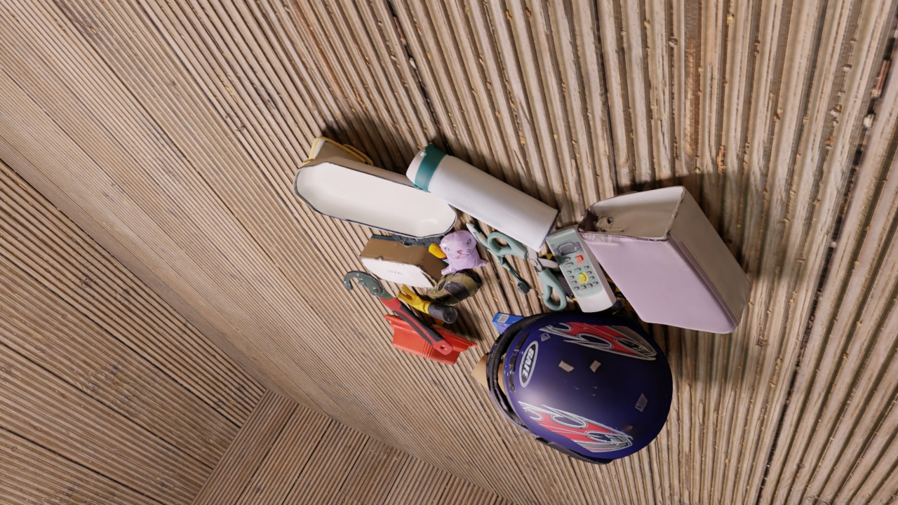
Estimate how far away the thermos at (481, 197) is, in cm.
92.9
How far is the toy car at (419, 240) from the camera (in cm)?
114.7
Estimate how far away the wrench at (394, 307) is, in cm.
133.0
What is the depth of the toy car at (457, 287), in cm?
127.3
